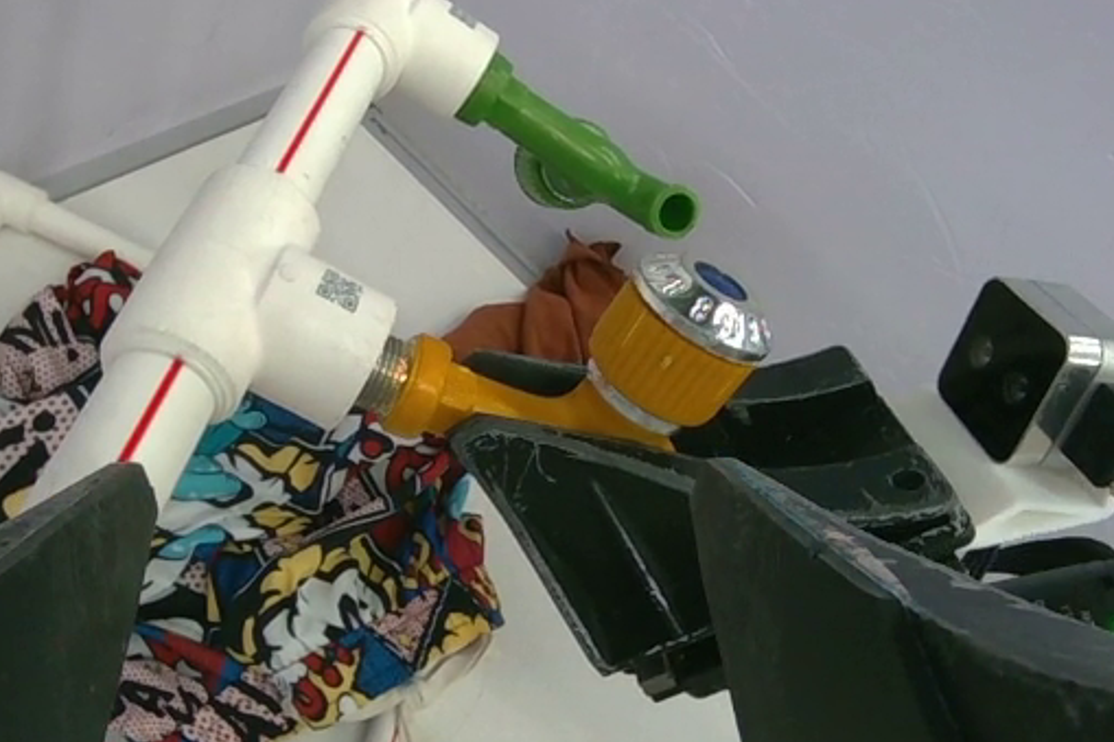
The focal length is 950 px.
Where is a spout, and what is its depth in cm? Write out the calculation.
Position in the image: (576, 169)
Opposite edges: (472, 95), (672, 237)
Size in the image = √((672 - 472)² + (237 - 95)²) = 245 px
True size ≈ 8.8 cm
Distance from the camera = focal length × true size / size in the image = 950 × 8.8 / 245 = 34.1 cm
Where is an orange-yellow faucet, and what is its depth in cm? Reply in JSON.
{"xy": [679, 333], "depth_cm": 22.6}
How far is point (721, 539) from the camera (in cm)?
13.4
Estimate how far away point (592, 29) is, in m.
0.80
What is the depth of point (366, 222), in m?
0.82
